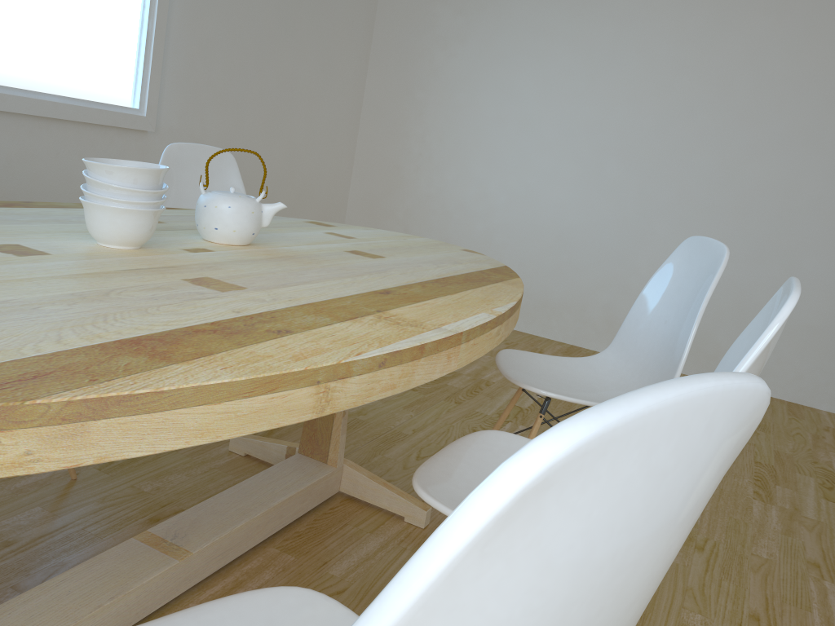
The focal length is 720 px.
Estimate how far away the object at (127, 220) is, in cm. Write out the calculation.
Opposite edges: (79, 199), (163, 212)
Physical span ~ 15.9 cm
Apparent span = sqrt((163 - 79)**2 + (212 - 199)**2) = 85 px
Depth = focal length * physical span / apparent span = 720 * 15.9 / 85 = 134.7 cm
